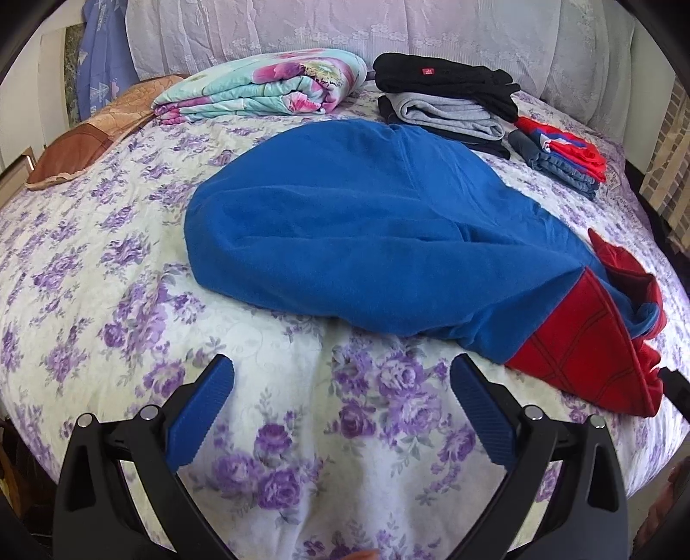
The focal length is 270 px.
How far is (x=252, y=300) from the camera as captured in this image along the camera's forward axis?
0.147 meters

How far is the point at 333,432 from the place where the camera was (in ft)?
0.379

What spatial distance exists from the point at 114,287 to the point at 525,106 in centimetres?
100.6

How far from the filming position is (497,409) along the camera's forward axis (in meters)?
0.069

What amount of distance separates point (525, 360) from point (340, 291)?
0.127 metres

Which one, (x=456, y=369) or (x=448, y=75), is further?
(x=448, y=75)

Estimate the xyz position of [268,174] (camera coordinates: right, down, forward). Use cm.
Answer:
(-5.6, -8.5, 18.8)

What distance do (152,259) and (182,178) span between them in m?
0.149

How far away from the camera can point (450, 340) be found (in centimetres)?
15.3

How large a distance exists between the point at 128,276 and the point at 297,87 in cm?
44.7

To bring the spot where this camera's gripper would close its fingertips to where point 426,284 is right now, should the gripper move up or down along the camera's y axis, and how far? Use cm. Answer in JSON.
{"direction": "up", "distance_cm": 3.5}

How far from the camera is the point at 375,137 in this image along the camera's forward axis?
216 millimetres

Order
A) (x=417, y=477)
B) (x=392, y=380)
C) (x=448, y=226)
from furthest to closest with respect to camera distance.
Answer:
(x=448, y=226) > (x=392, y=380) > (x=417, y=477)

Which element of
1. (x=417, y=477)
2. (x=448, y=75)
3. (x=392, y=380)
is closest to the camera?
(x=417, y=477)

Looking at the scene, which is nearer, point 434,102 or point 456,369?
point 456,369

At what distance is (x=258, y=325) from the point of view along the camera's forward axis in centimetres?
14.5

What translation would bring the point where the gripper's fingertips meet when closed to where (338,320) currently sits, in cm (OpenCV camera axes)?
(-0.2, -1.3, 2.6)

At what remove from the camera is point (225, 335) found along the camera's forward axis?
13.6cm

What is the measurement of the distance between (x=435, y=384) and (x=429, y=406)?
13mm

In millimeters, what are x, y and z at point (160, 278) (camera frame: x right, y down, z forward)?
(-129, -4, 158)

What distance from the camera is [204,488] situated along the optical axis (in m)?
0.084

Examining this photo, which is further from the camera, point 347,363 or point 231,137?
point 231,137

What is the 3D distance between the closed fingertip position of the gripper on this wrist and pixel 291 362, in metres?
0.028

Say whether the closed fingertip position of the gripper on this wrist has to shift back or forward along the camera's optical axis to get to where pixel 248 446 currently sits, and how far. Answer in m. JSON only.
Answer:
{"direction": "back", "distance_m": 0.026}

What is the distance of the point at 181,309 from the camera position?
0.140m

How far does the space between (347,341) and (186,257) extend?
13.3 centimetres

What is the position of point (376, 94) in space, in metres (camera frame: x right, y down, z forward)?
(0.101, -0.541, 0.612)
